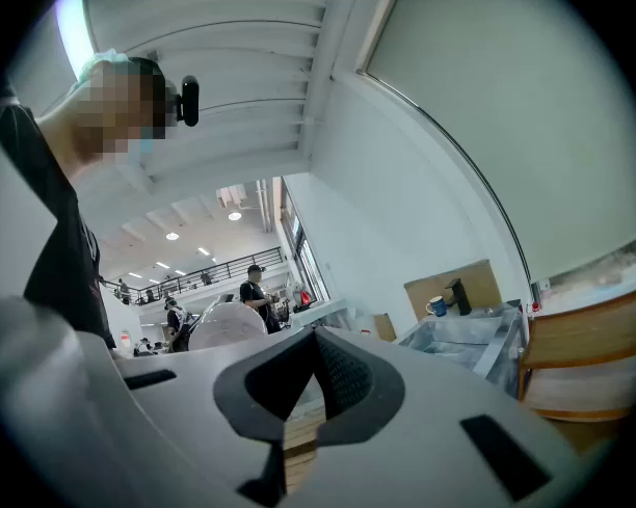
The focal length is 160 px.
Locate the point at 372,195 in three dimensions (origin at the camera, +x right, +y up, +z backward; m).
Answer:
(0.415, 0.444, -1.120)

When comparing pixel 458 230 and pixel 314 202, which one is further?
pixel 314 202

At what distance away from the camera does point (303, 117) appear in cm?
133.7

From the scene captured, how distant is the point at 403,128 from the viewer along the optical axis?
0.661 meters

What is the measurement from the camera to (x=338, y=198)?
5.229 ft

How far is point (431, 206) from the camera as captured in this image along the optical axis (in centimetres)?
71.5

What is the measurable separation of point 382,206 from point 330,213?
85.1cm

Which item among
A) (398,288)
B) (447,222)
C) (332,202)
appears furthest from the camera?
(332,202)

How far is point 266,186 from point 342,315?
5066mm

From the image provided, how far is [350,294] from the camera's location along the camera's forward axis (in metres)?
1.960

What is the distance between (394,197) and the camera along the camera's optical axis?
0.937 m

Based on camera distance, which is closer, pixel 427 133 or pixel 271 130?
pixel 427 133

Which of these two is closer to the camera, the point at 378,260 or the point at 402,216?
the point at 402,216

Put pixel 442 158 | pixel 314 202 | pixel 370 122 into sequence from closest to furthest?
pixel 442 158 < pixel 370 122 < pixel 314 202

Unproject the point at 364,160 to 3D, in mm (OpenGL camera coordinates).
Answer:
(352, 714, -1069)

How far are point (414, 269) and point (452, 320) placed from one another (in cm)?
42.7

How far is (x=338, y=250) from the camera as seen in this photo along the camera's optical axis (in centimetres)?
195.3

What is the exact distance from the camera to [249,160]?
65.94 inches

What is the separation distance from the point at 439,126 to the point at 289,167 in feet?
5.397

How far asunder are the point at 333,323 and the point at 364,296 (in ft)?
1.564

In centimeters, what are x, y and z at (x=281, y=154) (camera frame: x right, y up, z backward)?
(-47.2, 127.8, -178.7)

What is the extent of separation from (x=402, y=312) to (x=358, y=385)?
4.332 ft

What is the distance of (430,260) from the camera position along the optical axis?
80.9 centimetres
